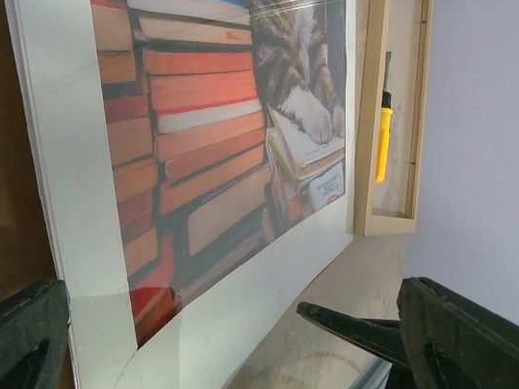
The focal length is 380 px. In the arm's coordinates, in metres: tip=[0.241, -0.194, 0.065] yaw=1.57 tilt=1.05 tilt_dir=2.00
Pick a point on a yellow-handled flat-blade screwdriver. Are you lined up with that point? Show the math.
Yellow-handled flat-blade screwdriver: at (386, 97)
Going straight down, the gripper lands at: (104, 265)
Gap right in the picture ≈ 0.362 m
Gap up in the picture ≈ 0.083 m
Picture right, in the arm's axes = (cos(yaw), sin(yaw)) = (cos(1.57), sin(1.57)) = (0.001, 1.000)
Picture up, in the arm's axes = (-sin(yaw), cos(yaw)) = (-1.000, 0.001)
Move = gap right * picture right + gap up * picture up = 0.362 * (0.001, 1.000) + 0.083 * (-1.000, 0.001) = (-0.083, 0.362) m
Goal = tip + move = (0.241, -0.194) + (-0.083, 0.362) = (0.158, 0.168) m
Distance to move = sqrt((-0.083)^2 + 0.362^2) = 0.371 m
Lined up (within 0.02 m)? 0.371 >= 0.02, so no
